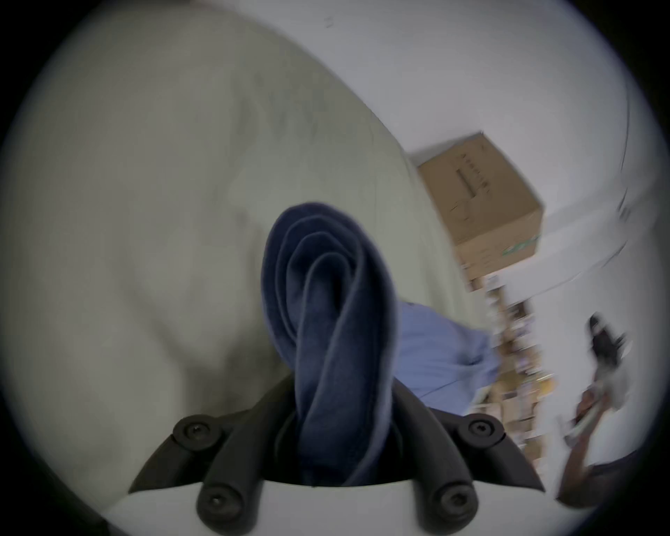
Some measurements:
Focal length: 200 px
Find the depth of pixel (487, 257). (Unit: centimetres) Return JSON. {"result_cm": 83.6}
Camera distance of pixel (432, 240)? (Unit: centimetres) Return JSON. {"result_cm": 46.6}
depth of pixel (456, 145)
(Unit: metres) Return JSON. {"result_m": 0.876}
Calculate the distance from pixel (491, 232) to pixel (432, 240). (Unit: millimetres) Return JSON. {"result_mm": 469}
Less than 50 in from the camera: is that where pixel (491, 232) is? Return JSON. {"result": true}
